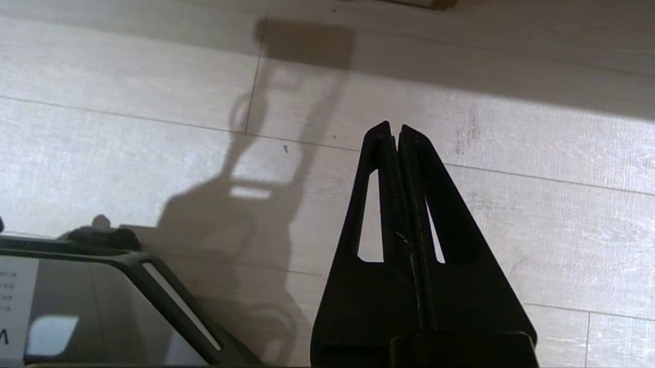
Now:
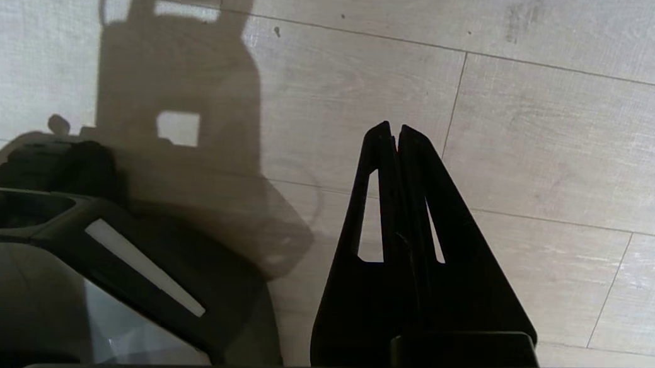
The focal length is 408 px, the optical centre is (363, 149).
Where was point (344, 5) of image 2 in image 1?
[335, 129]
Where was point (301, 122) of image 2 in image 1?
[301, 218]
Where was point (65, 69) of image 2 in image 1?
[118, 178]
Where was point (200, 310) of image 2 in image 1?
[217, 347]
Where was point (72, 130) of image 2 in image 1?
[112, 225]
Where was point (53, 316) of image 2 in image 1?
[107, 330]
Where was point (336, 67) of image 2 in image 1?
[329, 174]
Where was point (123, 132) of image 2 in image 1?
[153, 228]
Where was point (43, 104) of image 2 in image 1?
[93, 206]
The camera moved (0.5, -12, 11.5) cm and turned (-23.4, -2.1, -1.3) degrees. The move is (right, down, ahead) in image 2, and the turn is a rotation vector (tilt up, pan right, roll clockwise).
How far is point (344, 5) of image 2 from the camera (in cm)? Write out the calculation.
Match in image 1: (335, 129)
Lens distortion: small
Without the rotation = (335, 129) rotated by (23.4, 2.1, 1.3) degrees = (350, -52)
Disparity in y = -52 - 5 = -57 px
Pixels from centre = -52 - 149 = -201 px
Depth = (focal length × move down - pixels from centre × move ahead) / disparity = (408 × (-12) - (-201) × 11.5) / (-57) = (-4896 - (-2311.5)) / (-57) = -2584.5 / (-57) = 45.3 cm
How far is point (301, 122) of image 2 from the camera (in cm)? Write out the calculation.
Match in image 1: (301, 218)
Lens distortion: small
Without the rotation = (301, 218) rotated by (23.4, 2.1, 1.3) degrees = (316, 48)
Disparity in y = 48 - 122 = -74 px
Pixels from centre = 48 - 149 = -101 px
Depth = (focal length × move down - pixels from centre × move ahead) / disparity = (408 × (-12) - (-101) × 11.5) / (-74) = (-4896 - (-1161.5)) / (-74) = -3734.5 / (-74) = 50.5 cm
